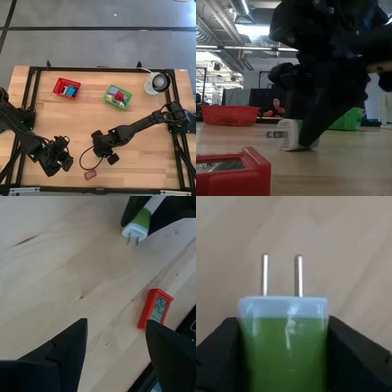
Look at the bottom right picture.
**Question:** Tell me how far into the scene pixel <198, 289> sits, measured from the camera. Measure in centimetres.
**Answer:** 11.7 cm

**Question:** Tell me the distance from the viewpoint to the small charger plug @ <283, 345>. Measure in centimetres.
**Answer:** 9.0 cm

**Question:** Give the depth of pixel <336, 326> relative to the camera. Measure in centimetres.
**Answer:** 9.8 cm

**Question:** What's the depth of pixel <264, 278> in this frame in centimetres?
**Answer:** 11.9 cm

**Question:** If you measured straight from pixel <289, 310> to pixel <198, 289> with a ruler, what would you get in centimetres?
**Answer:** 4.7 cm

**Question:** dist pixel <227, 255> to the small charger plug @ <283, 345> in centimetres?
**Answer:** 5.0 cm

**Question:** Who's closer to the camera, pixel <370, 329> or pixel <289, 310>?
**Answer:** Pixel <289, 310>

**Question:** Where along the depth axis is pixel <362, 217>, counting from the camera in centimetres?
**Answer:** 13.2 cm

